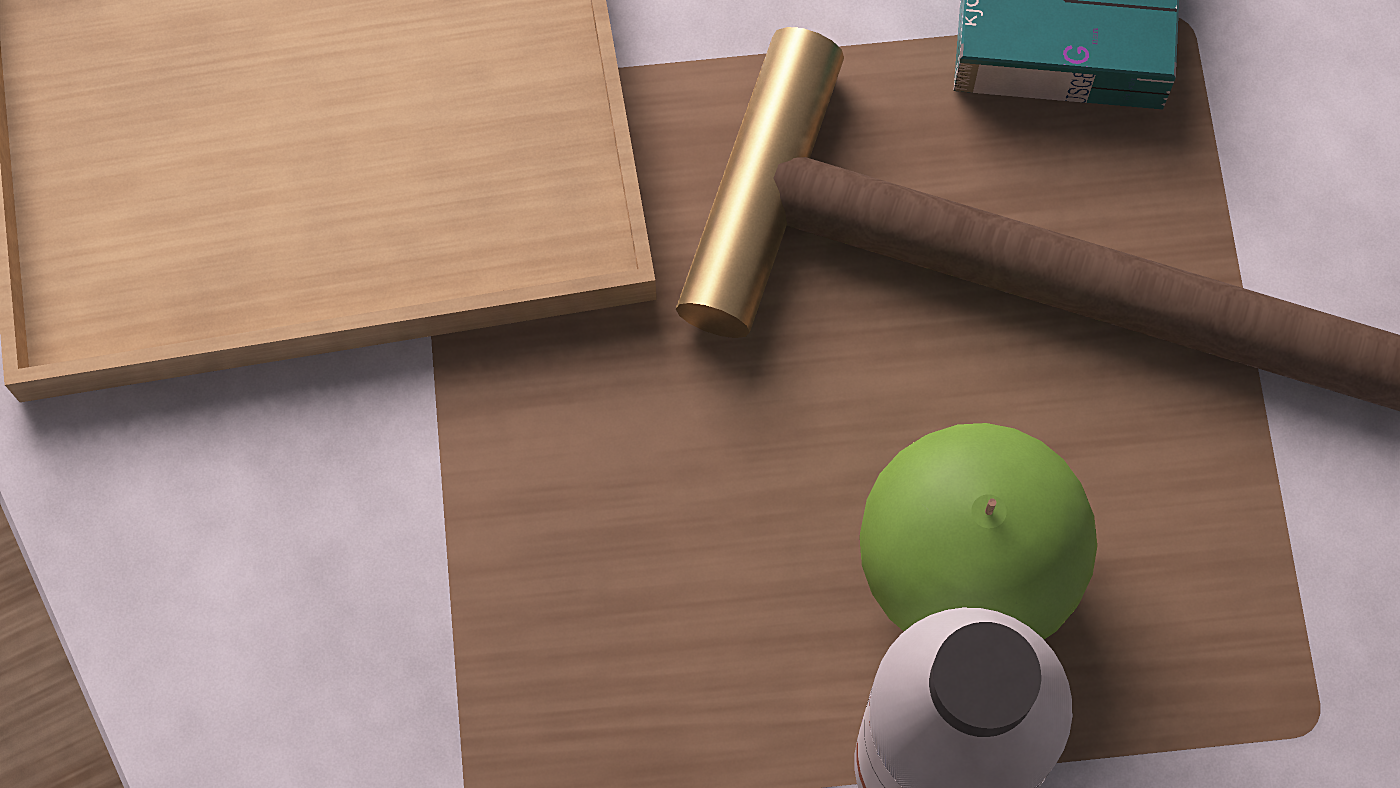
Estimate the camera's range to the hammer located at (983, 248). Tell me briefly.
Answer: It's roughly 33.3 inches from the lens.
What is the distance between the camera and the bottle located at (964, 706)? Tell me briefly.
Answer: It's about 26.7 inches away.
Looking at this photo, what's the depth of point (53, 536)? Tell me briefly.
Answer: The camera is 33.1 inches from point (53, 536).
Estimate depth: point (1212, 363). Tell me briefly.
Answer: Point (1212, 363) sits about 33.8 inches away.
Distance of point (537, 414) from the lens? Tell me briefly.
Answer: Maybe 33.6 inches.
